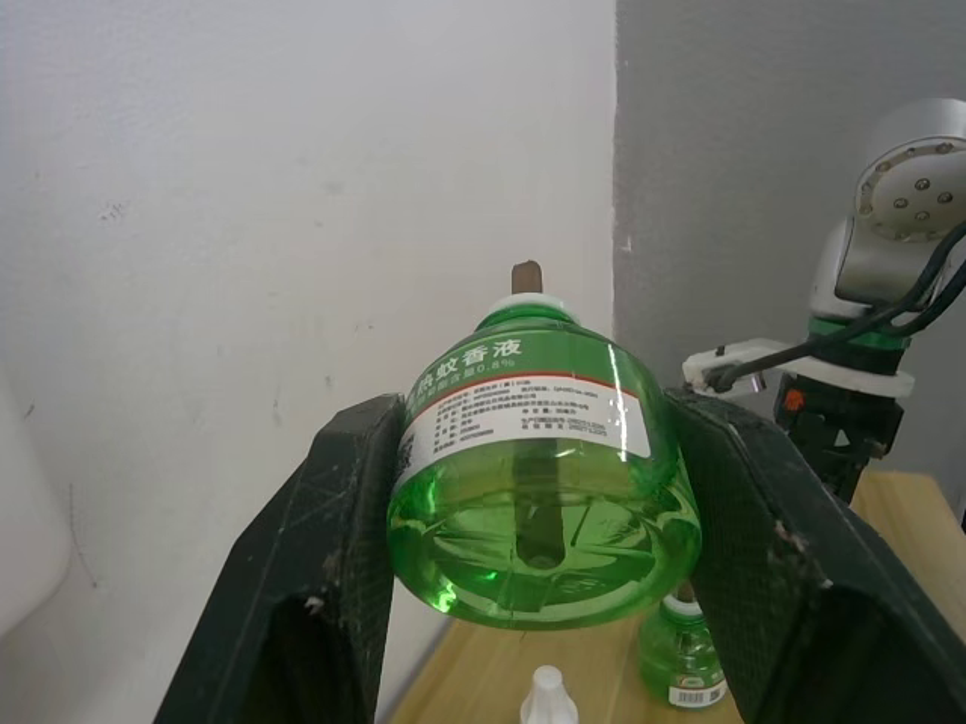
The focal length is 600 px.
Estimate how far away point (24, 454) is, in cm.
12.1
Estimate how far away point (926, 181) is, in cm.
23.8
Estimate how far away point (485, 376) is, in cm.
7.7
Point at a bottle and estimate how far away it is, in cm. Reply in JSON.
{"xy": [541, 506], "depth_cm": 7.0}
